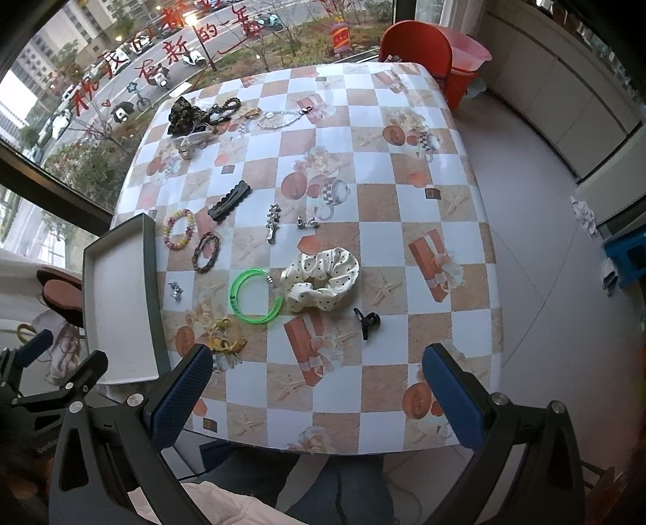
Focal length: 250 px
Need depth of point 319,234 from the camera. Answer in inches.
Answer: It's roughly 14 in from the lens.
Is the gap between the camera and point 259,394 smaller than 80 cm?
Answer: Yes
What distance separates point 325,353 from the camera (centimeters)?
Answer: Close to 32 cm.
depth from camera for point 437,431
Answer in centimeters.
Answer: It's roughly 27 cm from the lens.
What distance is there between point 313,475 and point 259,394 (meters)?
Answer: ~0.78 m
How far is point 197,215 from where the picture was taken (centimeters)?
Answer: 39 cm or so.
